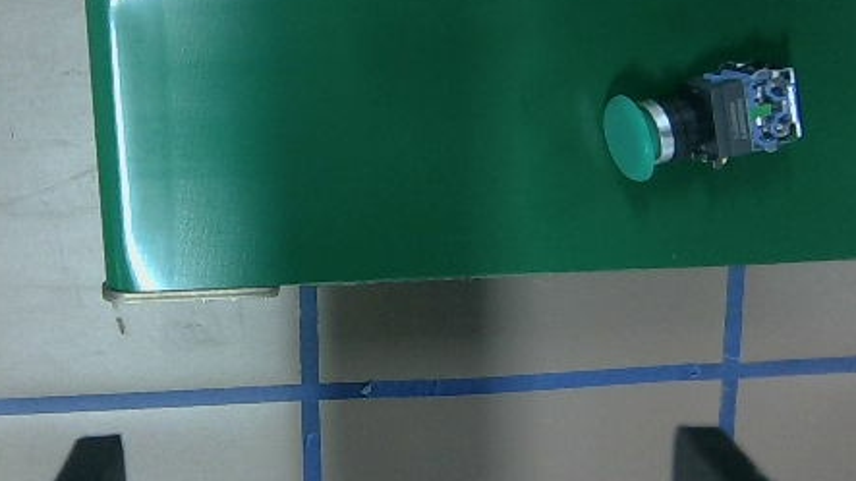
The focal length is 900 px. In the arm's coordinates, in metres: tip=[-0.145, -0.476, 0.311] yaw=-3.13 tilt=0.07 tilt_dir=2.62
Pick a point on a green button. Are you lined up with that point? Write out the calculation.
Green button: pixel (632, 136)
Spot straight below the gripper: (322, 177)
Offset right in the image ≈ 0.136 m
Offset up in the image ≈ 0.017 m
Image right, in the arm's axes = (cos(yaw), sin(yaw)) = (cos(-3.13), sin(-3.13)) = (-1.000, -0.012)
Image up, in the arm's axes = (-sin(yaw), cos(yaw)) = (0.012, -1.000)
Move = offset right × image right + offset up × image up = 0.136 × (-1.000, -0.012) + 0.017 × (0.012, -1.000) = (-0.136, -0.019) m
Target = tip + move = (-0.145, -0.476) + (-0.136, -0.019) = (-0.281, -0.495) m
Distance to move = √((-0.136)² + (-0.019)²) = 0.137 m
Lined up (within 0.02 m)? 0.137 ≥ 0.02, so no
